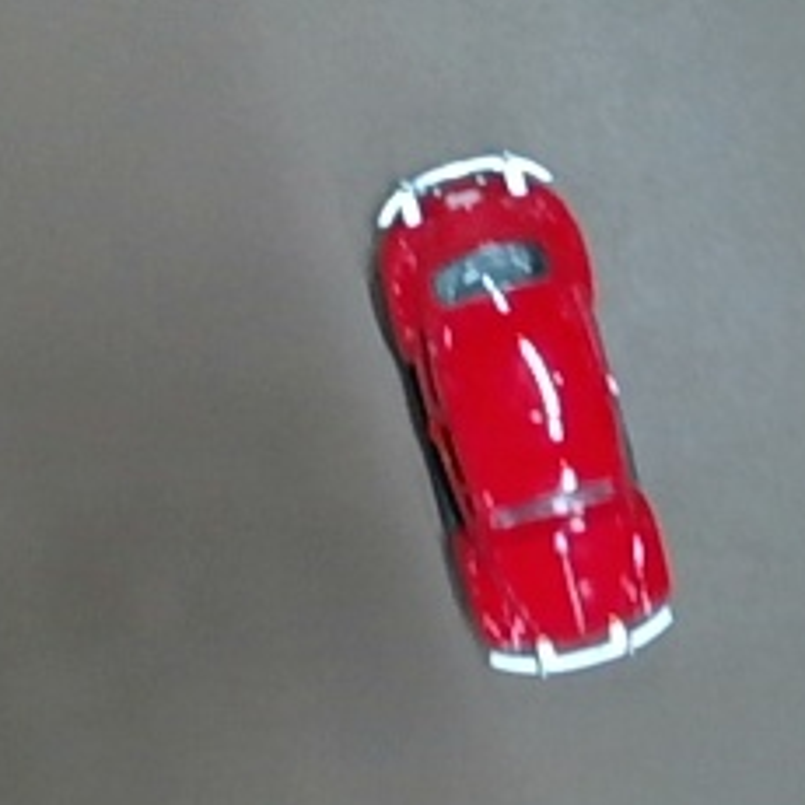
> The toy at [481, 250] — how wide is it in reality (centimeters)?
Around 4.1 cm.
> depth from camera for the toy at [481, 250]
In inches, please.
Around 11.1 in.
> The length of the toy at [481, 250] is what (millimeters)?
Around 115 mm.
